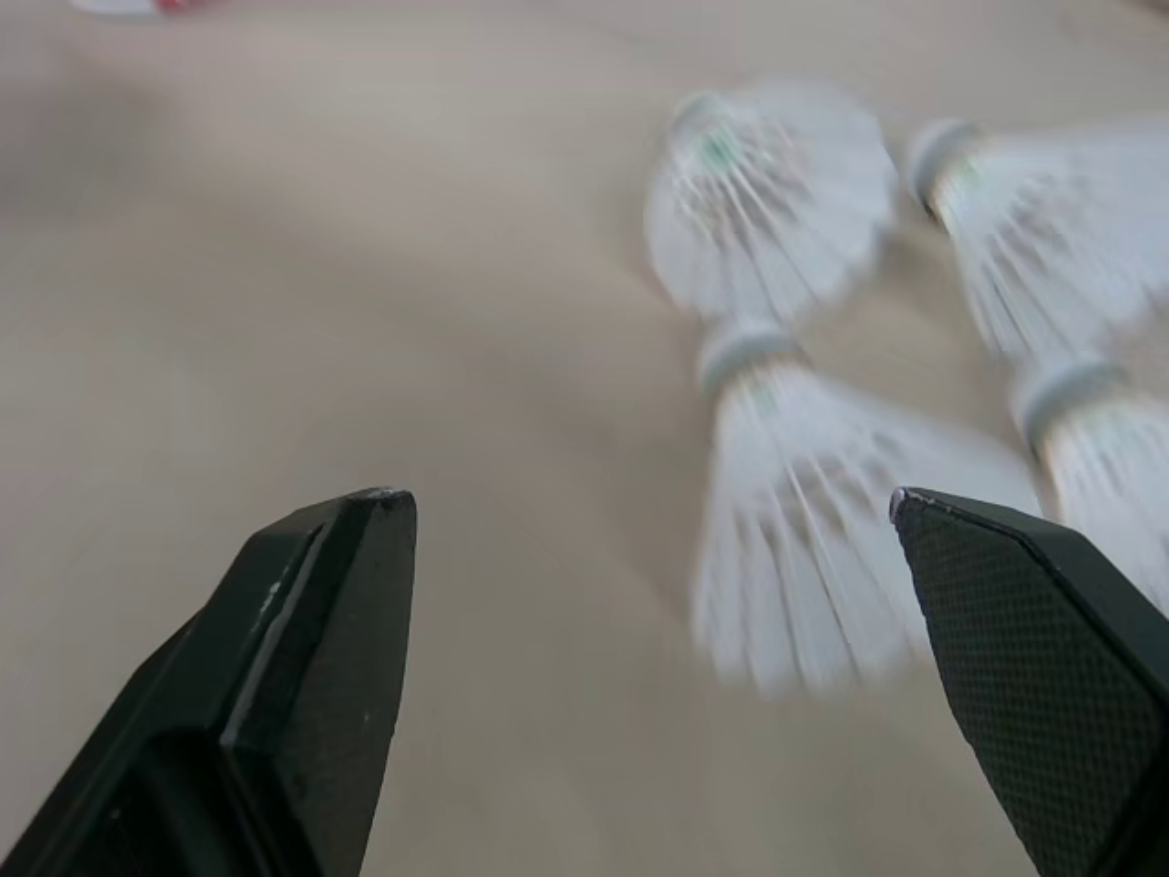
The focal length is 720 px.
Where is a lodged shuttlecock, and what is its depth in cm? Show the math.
Pixel: (773, 190)
Endpoints: (650, 187), (892, 213)
Span in the image = sqrt((892 - 650)^2 + (213 - 187)^2) = 243 px
Actual span: about 7.2 cm
Depth = focal length * actual span / span in the image = 720 * 7.2 / 243 = 21.3 cm
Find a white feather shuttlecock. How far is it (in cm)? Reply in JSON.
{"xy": [806, 603], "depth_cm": 14.6}
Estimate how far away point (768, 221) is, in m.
0.200
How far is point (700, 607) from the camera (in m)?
0.146
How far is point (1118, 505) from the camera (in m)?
0.162
